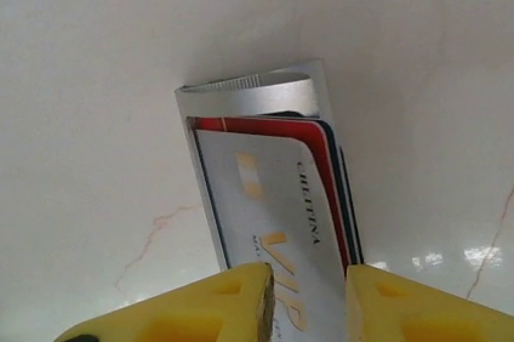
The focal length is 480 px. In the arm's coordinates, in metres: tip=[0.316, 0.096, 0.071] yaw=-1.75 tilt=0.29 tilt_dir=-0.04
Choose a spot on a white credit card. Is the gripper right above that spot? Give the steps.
White credit card: at (269, 198)
Going straight down, the gripper lands at: (311, 268)
Offset right in the image ≈ -0.010 m
Offset up in the image ≈ 0.011 m
Image right, in the arm's axes = (cos(yaw), sin(yaw)) = (cos(-1.75), sin(-1.75)) = (-0.178, -0.984)
Image up, in the arm's axes = (-sin(yaw), cos(yaw)) = (0.984, -0.178)
Move = offset right × image right + offset up × image up = -0.010 × (-0.178, -0.984) + 0.011 × (0.984, -0.178) = (0.013, 0.008) m
Goal = tip + move = (0.316, 0.096) + (0.013, 0.008) = (0.329, 0.104) m
Distance to move = √(0.013² + 0.008²) = 0.015 m
Lined up (within 0.02 m)? 0.015 < 0.02, so yes
